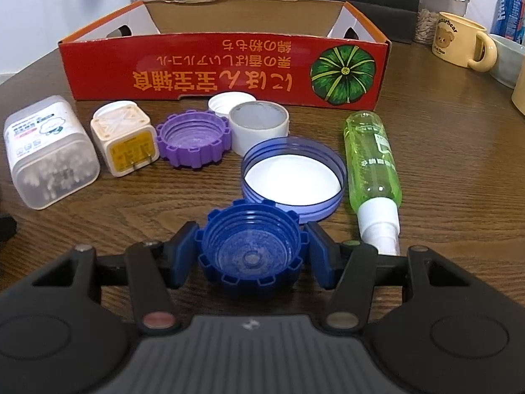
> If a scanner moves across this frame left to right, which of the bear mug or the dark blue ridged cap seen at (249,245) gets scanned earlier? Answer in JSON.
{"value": "the dark blue ridged cap"}
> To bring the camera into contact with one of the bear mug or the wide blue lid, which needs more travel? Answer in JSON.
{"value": "the bear mug"}
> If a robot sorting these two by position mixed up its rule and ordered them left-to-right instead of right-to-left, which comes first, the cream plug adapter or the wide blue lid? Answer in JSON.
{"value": "the cream plug adapter"}
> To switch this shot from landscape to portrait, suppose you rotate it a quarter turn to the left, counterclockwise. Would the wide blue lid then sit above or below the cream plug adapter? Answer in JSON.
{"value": "above"}
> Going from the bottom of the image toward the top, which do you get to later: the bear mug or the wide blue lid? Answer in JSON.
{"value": "the bear mug"}
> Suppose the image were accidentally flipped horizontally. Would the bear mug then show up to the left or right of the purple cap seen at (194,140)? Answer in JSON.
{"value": "left"}
